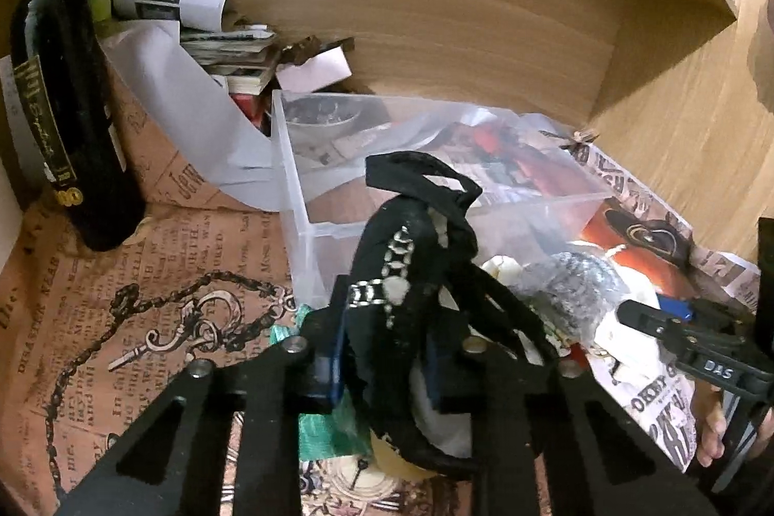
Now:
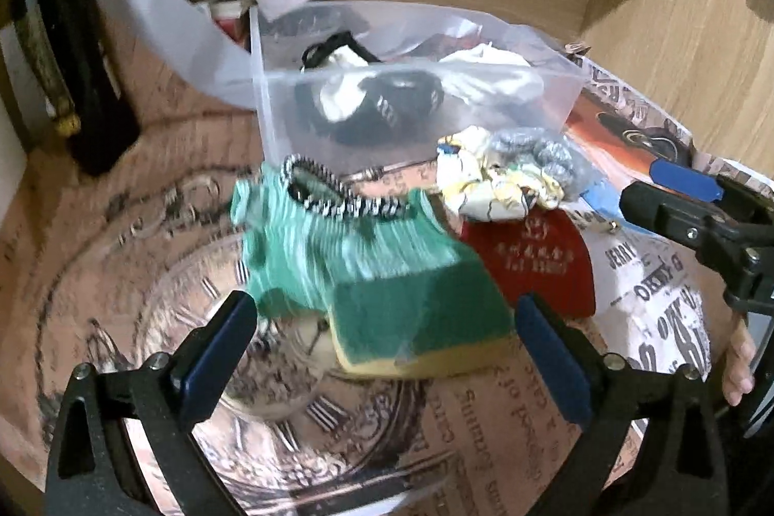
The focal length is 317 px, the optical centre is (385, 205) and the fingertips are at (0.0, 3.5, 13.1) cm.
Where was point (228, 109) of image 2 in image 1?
[246, 210]
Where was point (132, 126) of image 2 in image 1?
[137, 204]
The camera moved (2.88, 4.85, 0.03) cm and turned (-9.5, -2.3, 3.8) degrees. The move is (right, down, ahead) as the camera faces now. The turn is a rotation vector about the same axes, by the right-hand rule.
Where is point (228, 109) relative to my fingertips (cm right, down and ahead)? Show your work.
In image 1: (246, 210)
Lens distortion: too large to triangulate
Depth by eye ≈ 22.3 cm
Right of the camera ≈ -12.5 cm
Down from the camera ≈ -7.6 cm
Offset = (right, down, depth) - fingertips = (-12.5, -7.6, 22.3) - (0.0, 3.5, 13.1) = (-12.5, -11.1, 9.2) cm
Between the fingers? no
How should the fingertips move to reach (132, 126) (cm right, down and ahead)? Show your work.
In image 1: (137, 204)
Lens distortion: too large to triangulate
Depth by eye ≈ 21.2 cm
Right of the camera ≈ -22.9 cm
Down from the camera ≈ -7.2 cm
Offset = (right, down, depth) - fingertips = (-22.9, -7.2, 21.2) - (0.0, 3.5, 13.1) = (-22.9, -10.7, 8.1) cm
Between the fingers? no
